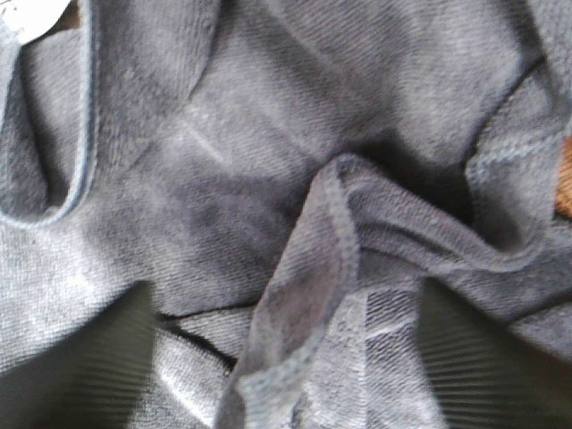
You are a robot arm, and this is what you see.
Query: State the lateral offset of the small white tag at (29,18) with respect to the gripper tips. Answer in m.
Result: Left 0.075 m.
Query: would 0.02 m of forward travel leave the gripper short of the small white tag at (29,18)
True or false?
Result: True.
